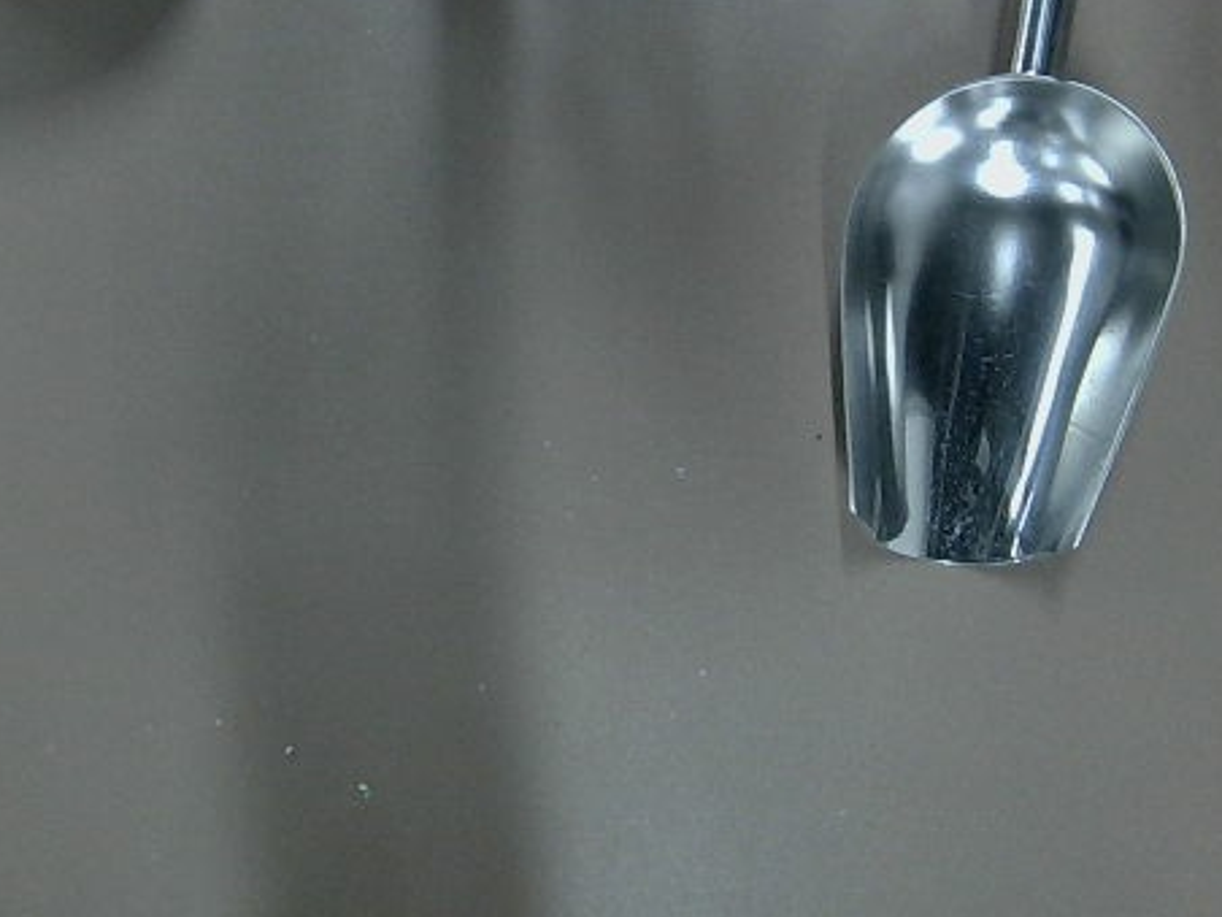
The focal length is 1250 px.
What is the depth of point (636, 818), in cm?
39.1
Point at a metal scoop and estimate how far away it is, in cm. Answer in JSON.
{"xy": [1012, 266], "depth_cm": 36.7}
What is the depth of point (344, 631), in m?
0.397
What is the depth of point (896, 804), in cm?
38.9
